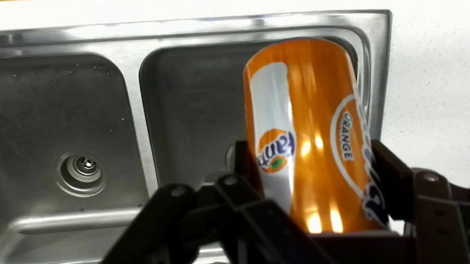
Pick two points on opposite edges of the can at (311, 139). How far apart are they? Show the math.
Physical span ≈ 5.2 cm
Edge pixels: (251, 153), (367, 128)
Apparent span = √((367 - 251)² + (153 - 128)²) = 119 px
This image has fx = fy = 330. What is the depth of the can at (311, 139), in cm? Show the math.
Depth = focal length × physical span / apparent span = 330 × 5.2 / 119 = 14.4 cm
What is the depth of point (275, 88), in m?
0.148
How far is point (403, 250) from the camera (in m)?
0.089
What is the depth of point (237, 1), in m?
0.497
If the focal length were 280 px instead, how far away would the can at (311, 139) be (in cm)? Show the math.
Depth = focal length × physical span / apparent span = 280 × 5.2 / 119 = 12.2 cm
